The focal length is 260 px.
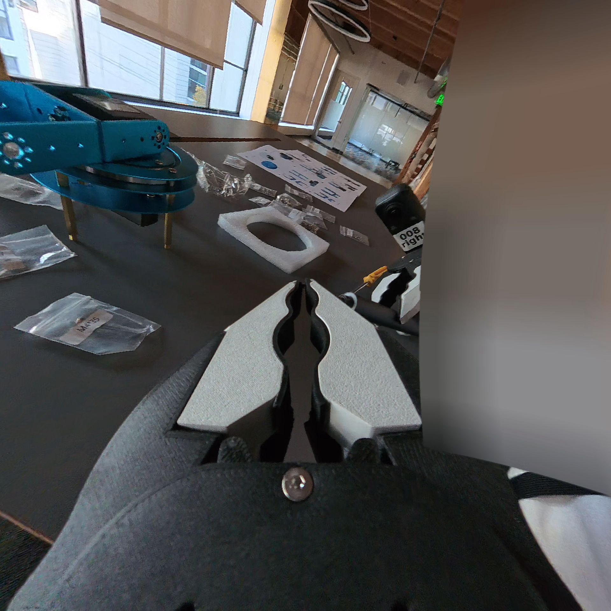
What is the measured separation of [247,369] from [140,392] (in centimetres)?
11.2

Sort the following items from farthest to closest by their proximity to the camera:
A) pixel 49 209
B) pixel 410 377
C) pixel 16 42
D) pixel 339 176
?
pixel 16 42, pixel 339 176, pixel 49 209, pixel 410 377

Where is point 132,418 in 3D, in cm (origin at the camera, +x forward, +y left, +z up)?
(6.7, 4.5, -2.9)

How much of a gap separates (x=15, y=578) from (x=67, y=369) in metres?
0.710

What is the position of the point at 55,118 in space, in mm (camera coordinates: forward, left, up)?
(169, 165, 123)

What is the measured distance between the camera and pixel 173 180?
0.680 feet

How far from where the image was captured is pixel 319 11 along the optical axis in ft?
10.798

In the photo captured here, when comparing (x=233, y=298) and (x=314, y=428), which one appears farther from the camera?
(x=233, y=298)

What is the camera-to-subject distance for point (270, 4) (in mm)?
4583

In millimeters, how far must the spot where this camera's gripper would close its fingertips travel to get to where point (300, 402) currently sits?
93

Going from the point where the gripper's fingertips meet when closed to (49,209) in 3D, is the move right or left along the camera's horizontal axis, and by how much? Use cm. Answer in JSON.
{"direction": "left", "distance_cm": 23.3}

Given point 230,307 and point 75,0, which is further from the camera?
point 75,0

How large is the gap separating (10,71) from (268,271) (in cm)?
422.6

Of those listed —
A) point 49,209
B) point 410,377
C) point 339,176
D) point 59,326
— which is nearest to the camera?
point 410,377

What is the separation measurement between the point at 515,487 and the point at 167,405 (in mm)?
246

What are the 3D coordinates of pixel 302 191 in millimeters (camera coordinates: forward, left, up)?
(586, 6, 260)

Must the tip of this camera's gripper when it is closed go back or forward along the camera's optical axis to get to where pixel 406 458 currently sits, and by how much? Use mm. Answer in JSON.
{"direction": "back", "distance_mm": 95}

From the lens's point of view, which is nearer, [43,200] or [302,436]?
[302,436]

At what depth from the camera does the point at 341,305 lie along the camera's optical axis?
0.363 ft

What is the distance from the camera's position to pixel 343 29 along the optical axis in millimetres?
3418

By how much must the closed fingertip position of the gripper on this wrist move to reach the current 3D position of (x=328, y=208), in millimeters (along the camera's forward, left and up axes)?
(412, -52, 198)

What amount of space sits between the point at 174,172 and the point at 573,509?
0.363 metres

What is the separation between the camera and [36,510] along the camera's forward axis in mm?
105

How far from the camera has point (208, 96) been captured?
4821 mm

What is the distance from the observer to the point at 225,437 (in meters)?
0.063

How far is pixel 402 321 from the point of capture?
0.696 ft

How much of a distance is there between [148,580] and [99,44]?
4.852 meters
